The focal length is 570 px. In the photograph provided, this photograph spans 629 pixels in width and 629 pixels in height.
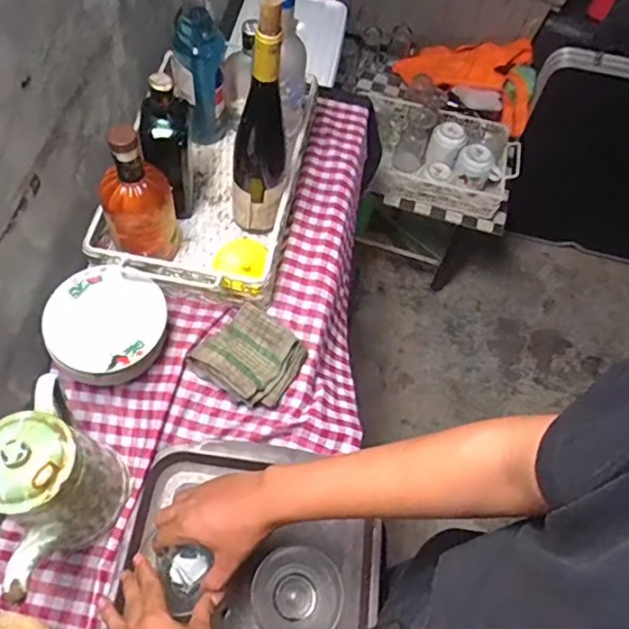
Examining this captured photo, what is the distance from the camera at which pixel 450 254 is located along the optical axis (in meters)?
1.819

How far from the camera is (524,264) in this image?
1.913 meters

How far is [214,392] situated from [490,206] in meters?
0.930

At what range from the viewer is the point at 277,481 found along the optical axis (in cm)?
54.3

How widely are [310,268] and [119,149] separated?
31.8 centimetres

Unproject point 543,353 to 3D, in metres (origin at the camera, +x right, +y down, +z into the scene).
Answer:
(0.696, 0.118, 1.764)

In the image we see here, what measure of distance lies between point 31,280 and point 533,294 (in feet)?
5.220

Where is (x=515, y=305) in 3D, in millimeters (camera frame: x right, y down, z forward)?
(640, -31, 1849)

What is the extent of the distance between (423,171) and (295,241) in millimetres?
641

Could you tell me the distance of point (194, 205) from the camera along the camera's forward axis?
89.2cm

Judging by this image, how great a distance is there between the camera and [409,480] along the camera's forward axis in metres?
0.466

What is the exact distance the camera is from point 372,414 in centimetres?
164.0

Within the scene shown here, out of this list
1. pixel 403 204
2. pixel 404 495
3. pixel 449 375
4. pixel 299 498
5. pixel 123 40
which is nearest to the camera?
pixel 404 495

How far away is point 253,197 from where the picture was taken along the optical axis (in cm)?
81.0

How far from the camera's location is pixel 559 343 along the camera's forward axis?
5.861 ft

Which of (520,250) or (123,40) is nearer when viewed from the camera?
(123,40)

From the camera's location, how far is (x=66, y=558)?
2.237 feet

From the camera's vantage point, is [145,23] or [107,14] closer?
[107,14]

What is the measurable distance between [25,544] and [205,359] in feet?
0.954

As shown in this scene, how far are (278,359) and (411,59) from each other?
1.118 meters

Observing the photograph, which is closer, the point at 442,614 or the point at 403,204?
the point at 442,614

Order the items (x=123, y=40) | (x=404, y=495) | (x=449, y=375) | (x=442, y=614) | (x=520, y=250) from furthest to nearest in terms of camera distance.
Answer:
(x=520, y=250) > (x=449, y=375) > (x=123, y=40) > (x=404, y=495) > (x=442, y=614)

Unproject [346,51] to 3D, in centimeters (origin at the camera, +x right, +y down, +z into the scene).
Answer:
(8.3, -68.1, 146.9)
